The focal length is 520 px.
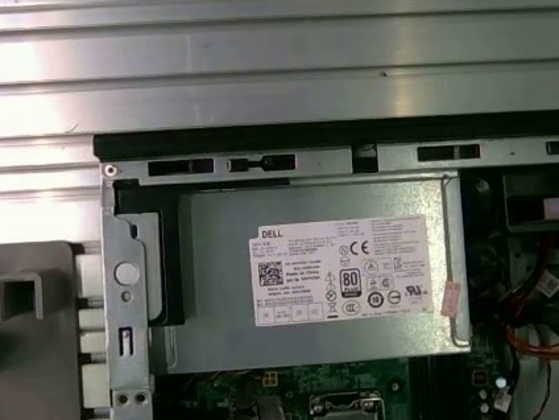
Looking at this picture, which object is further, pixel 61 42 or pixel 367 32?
pixel 367 32

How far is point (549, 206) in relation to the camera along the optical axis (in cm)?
24.5

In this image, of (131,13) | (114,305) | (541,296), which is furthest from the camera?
(131,13)

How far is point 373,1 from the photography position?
0.399m

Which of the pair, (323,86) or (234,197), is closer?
(234,197)

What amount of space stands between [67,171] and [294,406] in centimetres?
23.1

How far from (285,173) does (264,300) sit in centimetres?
5.4

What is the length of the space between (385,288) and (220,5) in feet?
0.844

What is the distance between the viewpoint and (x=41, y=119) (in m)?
0.364

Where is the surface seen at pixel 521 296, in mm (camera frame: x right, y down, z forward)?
(149, 54, 339)

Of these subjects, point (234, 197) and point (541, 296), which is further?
point (541, 296)

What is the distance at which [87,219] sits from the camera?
1.199ft

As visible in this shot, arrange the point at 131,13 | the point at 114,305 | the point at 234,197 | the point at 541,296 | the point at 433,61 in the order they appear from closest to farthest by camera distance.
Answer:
the point at 114,305, the point at 234,197, the point at 541,296, the point at 131,13, the point at 433,61

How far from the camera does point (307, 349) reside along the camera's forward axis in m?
0.224

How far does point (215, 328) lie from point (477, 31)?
318 mm

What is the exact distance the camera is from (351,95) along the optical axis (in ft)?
1.294

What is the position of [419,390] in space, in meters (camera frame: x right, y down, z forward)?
(0.097, 0.125, 0.372)

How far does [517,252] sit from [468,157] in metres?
0.188

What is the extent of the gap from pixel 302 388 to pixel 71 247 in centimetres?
19.1

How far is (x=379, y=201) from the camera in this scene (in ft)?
0.753

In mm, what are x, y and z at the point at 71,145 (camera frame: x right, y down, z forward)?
(-151, -47, 366)

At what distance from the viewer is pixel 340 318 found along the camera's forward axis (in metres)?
0.226

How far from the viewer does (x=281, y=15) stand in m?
0.390
